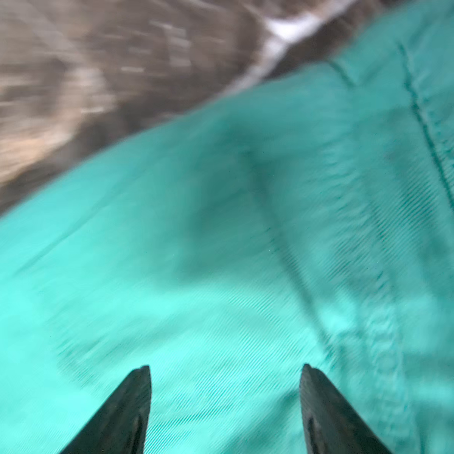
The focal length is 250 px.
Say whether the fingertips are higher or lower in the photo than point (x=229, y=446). higher
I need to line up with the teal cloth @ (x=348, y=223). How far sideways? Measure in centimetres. 5.7 cm right
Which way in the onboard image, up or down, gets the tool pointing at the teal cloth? up
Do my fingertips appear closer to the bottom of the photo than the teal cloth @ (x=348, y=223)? yes
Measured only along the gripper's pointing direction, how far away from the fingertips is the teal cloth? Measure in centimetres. about 4.5 cm
